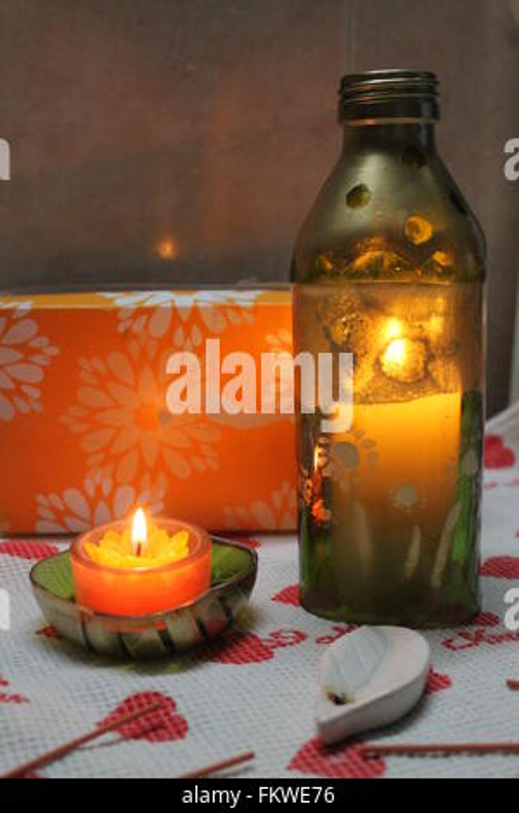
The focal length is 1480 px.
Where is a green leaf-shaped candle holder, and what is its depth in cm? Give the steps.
Pixel: (156, 625)
Endpoints: (45, 618), (249, 595)
Apparent span = sqrt((249 - 45)^2 + (618 - 595)^2) = 205 px
Real span ≈ 7.2 cm
Distance = focal length * real span / apparent span = 1480 * 7.2 / 205 = 52.0 cm
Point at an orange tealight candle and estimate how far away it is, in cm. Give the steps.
Pixel: (140, 566)
Endpoints: (73, 575), (210, 557)
Apparent span = sqrt((210 - 73)^2 + (575 - 557)^2) = 138 px
Real span ≈ 4.9 cm
Distance = focal length * real span / apparent span = 1480 * 4.9 / 138 = 52.6 cm
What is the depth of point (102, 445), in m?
0.641
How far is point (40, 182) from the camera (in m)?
0.698
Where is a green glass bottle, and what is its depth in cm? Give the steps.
Pixel: (402, 367)
Endpoints: (391, 71), (397, 621)
Apparent span = sqrt((397 - 391)^2 + (621 - 71)^2) = 550 px
Real span ≈ 20.0 cm
Distance = focal length * real span / apparent span = 1480 * 20.0 / 550 = 53.8 cm
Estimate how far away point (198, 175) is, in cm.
70.8
